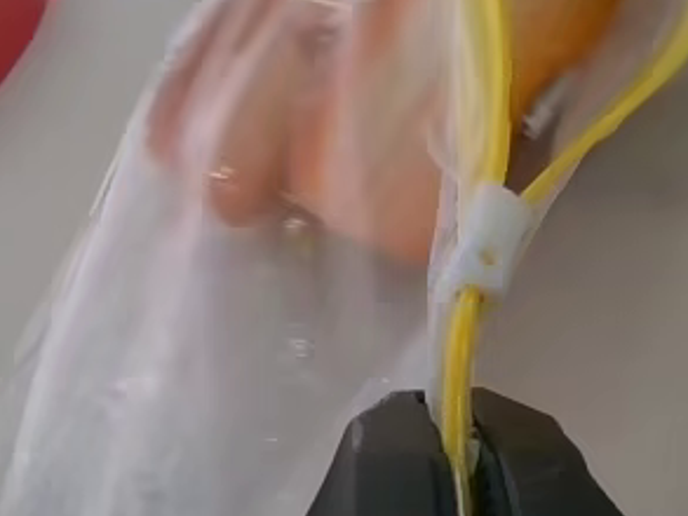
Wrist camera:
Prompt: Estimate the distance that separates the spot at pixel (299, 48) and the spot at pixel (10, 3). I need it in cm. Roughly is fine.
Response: Approx. 26 centimeters

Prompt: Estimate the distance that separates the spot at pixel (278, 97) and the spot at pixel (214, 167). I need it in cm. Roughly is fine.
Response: Approx. 2 centimeters

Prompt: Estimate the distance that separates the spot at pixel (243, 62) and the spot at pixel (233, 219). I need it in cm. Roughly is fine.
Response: Approx. 4 centimeters

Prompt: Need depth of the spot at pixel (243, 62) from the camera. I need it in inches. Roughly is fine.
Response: Approx. 8 inches

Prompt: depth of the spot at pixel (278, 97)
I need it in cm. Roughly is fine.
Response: Approx. 20 centimeters

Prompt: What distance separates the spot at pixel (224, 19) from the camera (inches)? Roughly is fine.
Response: Approx. 9 inches

